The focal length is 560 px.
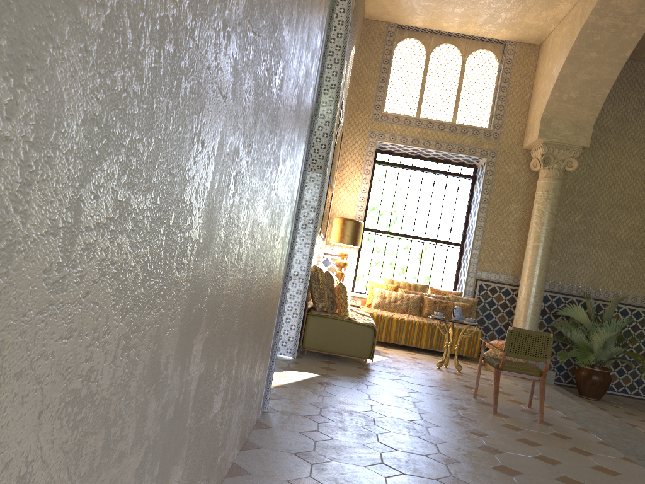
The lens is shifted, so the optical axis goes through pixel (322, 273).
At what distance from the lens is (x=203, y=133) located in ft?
6.62

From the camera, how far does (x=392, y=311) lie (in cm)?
1346

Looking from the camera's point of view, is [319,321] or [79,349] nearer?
[79,349]

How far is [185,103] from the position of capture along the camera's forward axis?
177 centimetres

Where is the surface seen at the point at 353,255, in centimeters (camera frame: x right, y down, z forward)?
(80, -45, 1423)

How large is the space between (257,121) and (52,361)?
6.65ft

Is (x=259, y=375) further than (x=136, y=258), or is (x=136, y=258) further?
(x=259, y=375)

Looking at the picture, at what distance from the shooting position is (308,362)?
29.9 feet

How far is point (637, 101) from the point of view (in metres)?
13.9

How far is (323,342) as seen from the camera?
963 centimetres

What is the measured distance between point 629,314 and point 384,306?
20.4ft

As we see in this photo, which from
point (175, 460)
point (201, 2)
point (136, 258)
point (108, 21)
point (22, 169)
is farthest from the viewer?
point (175, 460)

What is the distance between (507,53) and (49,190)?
15.0 m

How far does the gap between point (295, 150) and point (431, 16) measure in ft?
34.5

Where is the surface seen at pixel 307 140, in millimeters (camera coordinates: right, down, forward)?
(-149, -1333, 5595)

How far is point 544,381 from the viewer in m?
7.86

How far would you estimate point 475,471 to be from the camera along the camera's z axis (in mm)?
5026

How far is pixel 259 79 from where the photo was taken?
2.82 m

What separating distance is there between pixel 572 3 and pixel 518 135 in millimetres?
3182

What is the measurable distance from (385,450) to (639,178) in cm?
1210

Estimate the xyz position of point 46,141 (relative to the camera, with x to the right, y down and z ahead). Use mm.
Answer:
(-513, -245, 1038)

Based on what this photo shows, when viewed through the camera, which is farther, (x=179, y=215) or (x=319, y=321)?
(x=319, y=321)

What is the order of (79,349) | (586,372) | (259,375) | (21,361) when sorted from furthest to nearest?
(586,372) → (259,375) → (79,349) → (21,361)
